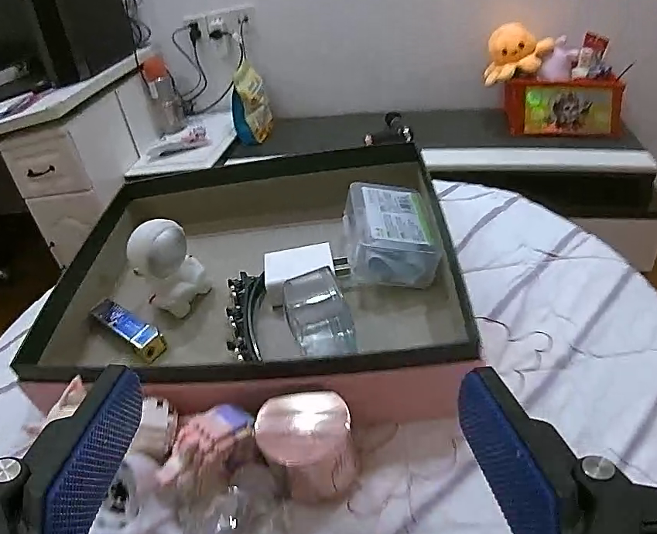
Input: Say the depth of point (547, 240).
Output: 13.8 in
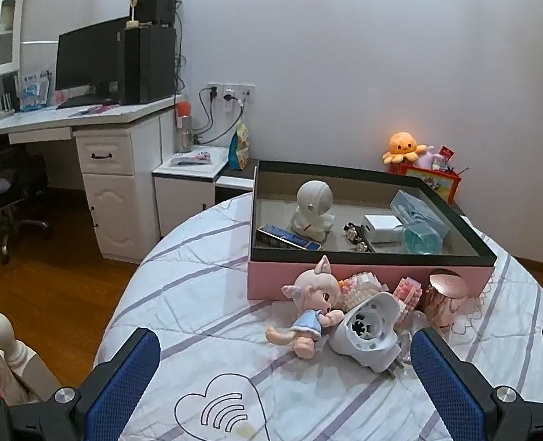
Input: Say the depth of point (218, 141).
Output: 61.4 in
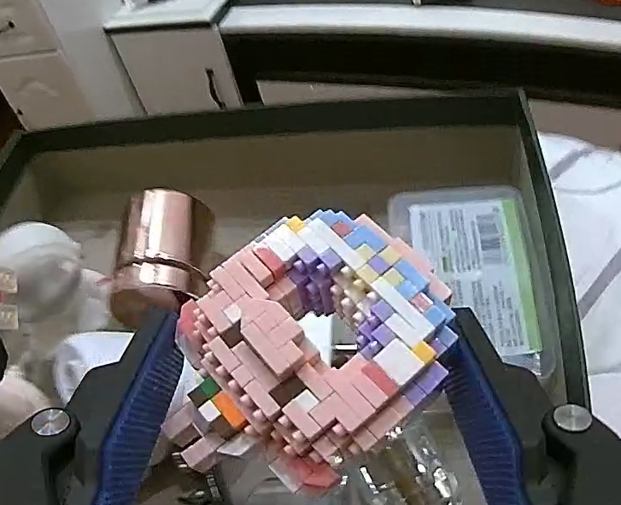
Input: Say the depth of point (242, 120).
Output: 9.8 in
